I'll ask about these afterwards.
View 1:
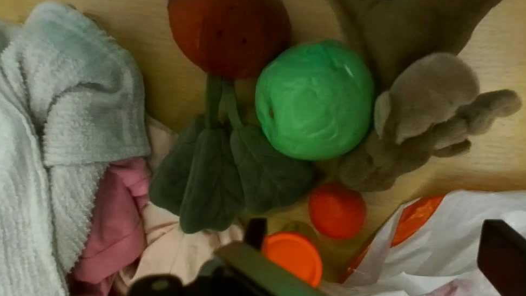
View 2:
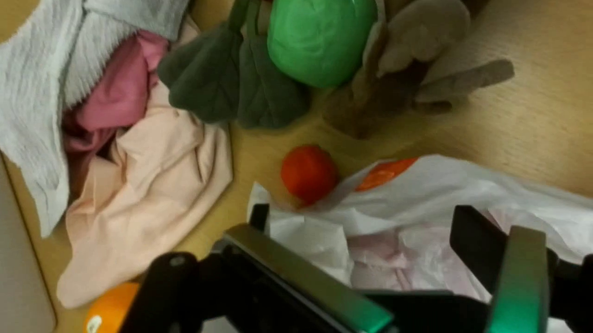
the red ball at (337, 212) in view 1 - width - 4.8 cm
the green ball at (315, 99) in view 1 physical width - 7.9 cm
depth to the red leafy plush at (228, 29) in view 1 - 25.4 cm
